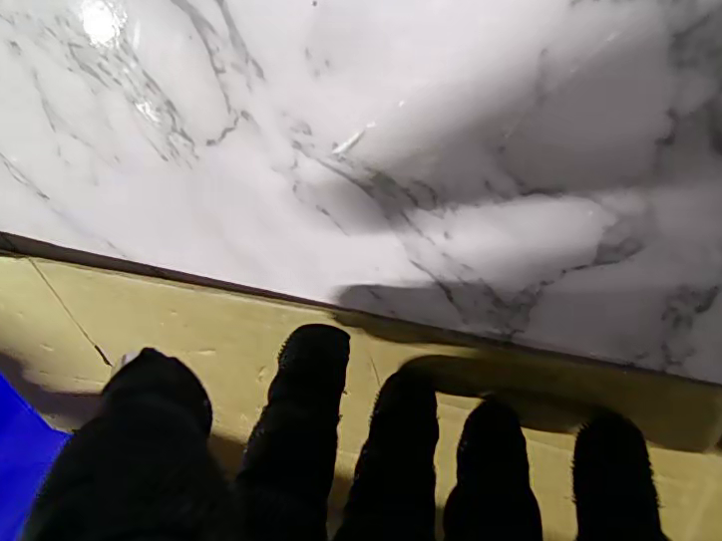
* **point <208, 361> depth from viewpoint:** 22 centimeters
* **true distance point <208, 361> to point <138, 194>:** 8 centimeters
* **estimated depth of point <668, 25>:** 8 centimeters
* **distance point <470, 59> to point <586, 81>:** 2 centimeters
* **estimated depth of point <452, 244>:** 13 centimeters
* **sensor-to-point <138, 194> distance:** 18 centimeters
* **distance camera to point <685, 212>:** 10 centimeters
